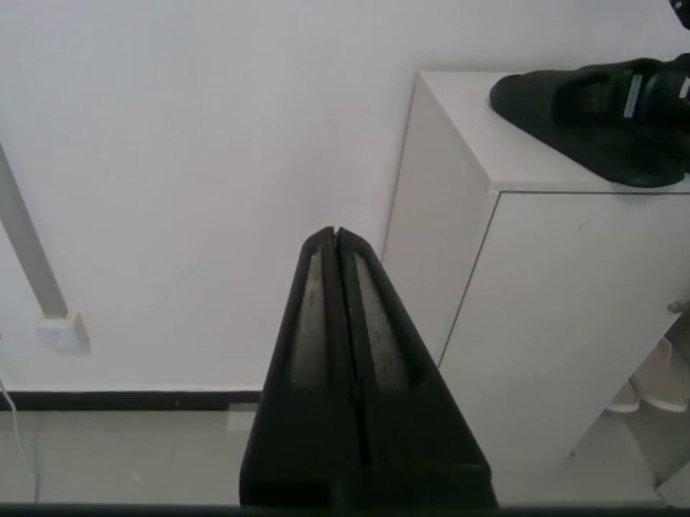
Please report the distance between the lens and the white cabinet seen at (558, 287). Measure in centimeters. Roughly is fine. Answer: Looks like 39 centimeters.
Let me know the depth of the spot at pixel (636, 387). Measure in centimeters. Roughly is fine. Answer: Close to 64 centimeters.
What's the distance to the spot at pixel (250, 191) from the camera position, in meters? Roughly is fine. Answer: 0.58 meters.
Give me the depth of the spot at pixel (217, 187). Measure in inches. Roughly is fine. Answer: The spot at pixel (217, 187) sits about 22 inches away.
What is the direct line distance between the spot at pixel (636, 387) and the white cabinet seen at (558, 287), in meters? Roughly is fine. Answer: It comes to 0.35 meters.
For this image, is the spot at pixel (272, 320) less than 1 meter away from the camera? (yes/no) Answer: yes
